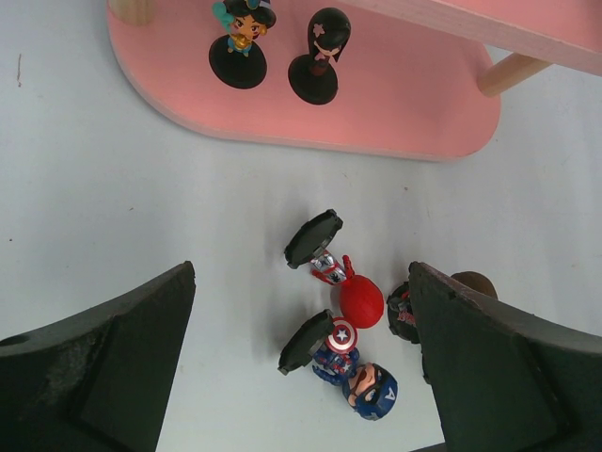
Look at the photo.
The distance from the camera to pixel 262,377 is 11 inches.
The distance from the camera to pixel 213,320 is 11 inches.
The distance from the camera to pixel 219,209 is 12 inches.
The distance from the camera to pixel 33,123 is 10 inches.
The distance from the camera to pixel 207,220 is 12 inches.
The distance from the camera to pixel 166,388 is 5 inches.
